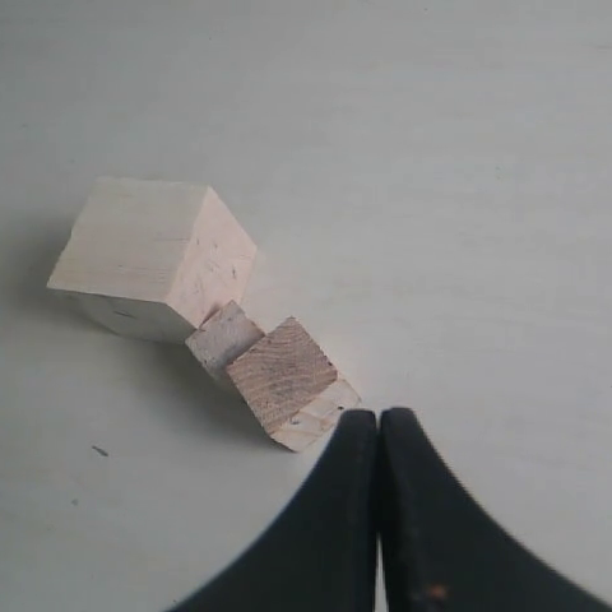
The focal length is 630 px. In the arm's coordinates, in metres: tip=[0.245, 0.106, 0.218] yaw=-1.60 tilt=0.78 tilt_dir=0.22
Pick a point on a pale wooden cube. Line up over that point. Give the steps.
Pale wooden cube: at (158, 254)
Where the gripper would land: (468, 515)
Error right in the picture ≈ -0.165 m
Error up in the picture ≈ 0.136 m
Picture right, in the arm's axes = (cos(yaw), sin(yaw)) = (cos(-1.60), sin(-1.60)) = (-0.029, -1.000)
Picture up, in the arm's axes = (-sin(yaw), cos(yaw)) = (1.000, -0.029)
Move = error right × picture right + error up × picture up = -0.165 × (-0.029, -1.000) + 0.136 × (1.000, -0.029) = (0.141, 0.161) m
New position = tip + move = (0.245, 0.106) + (0.141, 0.161) = (0.386, 0.267) m
Length of the move = √(0.141² + 0.161²) = 0.214 m
Lined up before the move (within 0.02 m)? 0.214 ≥ 0.02, so no
